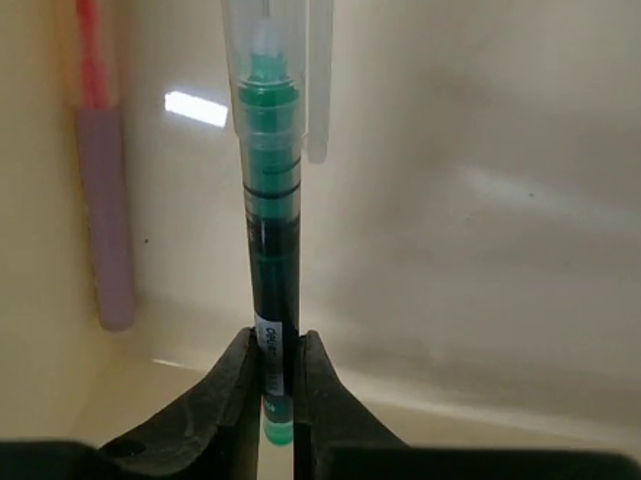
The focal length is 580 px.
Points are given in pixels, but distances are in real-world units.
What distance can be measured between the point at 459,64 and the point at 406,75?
12mm

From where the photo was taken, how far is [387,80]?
137 mm

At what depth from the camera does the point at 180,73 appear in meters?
0.141

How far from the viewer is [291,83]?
0.315ft

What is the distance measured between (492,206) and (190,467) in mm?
115

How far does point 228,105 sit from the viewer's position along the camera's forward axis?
0.144 metres

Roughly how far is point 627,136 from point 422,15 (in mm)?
57

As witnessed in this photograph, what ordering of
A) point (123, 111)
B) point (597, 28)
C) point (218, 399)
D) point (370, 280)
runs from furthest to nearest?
point (370, 280), point (123, 111), point (597, 28), point (218, 399)

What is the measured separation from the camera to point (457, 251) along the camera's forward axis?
0.161 m

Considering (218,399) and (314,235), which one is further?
(314,235)

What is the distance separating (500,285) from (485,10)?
2.96 inches

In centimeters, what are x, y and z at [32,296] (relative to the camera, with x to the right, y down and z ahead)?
(-7.2, 1.4, 14.0)

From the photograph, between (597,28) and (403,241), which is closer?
(597,28)

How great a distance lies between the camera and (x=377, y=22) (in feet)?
0.427

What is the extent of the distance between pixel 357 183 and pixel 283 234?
0.046 meters

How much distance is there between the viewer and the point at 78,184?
15.4 centimetres

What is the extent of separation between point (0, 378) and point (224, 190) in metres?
0.073

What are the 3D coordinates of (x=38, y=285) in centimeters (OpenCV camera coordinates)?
(-7.1, 1.1, 14.2)

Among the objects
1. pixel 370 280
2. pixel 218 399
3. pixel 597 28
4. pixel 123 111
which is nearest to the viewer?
pixel 218 399

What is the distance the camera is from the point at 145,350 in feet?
0.643

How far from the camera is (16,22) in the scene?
114mm

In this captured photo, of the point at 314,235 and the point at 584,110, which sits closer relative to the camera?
the point at 584,110

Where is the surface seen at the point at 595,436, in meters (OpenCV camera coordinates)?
(0.093, 0.067, 0.192)
